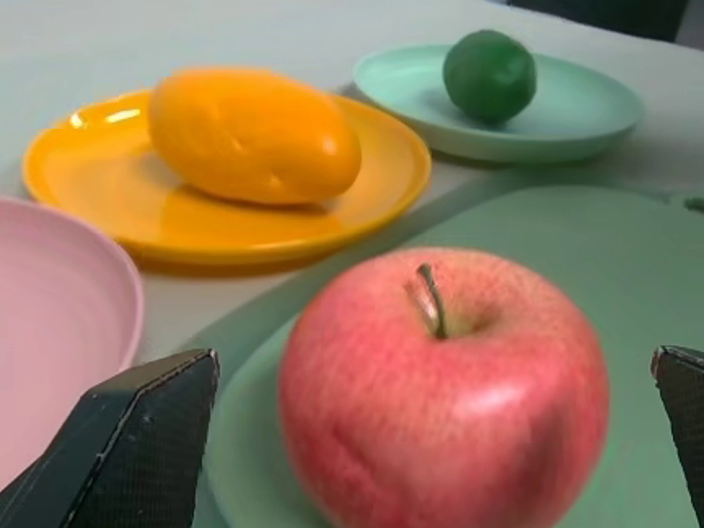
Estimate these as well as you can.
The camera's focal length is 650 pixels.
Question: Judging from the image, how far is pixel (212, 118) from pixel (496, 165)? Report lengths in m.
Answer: around 0.164 metres

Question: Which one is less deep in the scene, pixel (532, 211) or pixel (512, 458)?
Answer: pixel (512, 458)

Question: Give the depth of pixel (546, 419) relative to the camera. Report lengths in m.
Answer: around 0.117 metres

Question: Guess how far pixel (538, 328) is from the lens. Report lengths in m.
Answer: around 0.130 metres

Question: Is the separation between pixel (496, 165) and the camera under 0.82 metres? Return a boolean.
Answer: true

